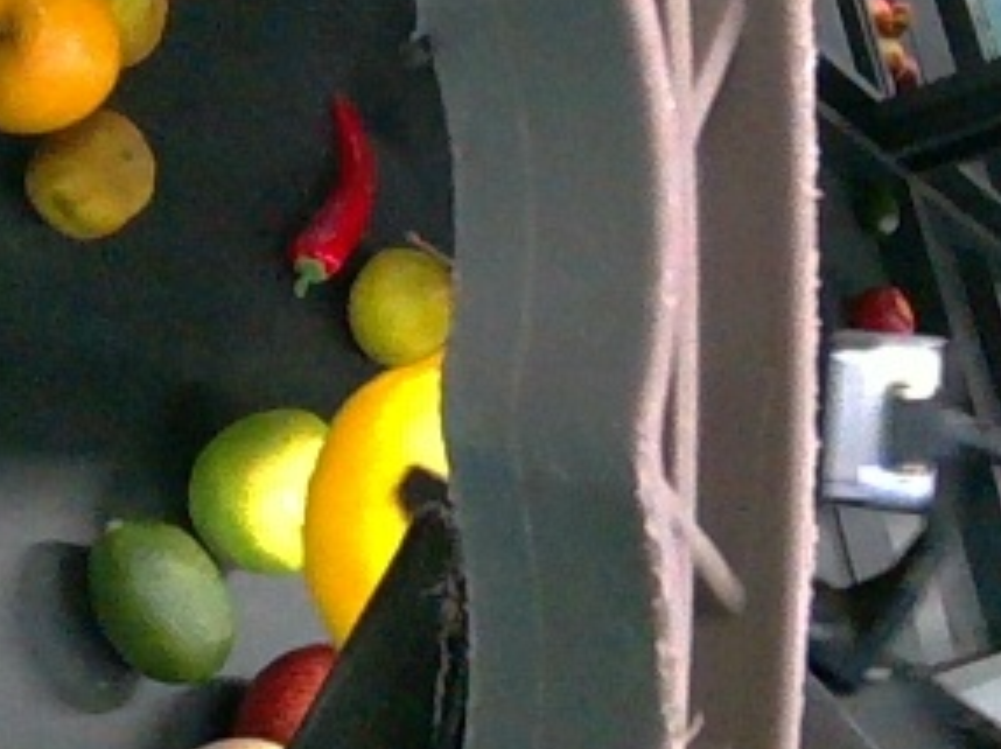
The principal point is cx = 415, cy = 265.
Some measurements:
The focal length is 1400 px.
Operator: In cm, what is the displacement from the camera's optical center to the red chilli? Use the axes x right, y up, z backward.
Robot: -4.9, 0.8, -79.8
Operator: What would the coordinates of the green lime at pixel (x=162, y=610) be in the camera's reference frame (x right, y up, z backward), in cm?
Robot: -10.6, -14.9, -58.7
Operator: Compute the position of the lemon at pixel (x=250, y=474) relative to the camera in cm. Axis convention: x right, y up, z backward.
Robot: -7.6, -10.1, -65.0
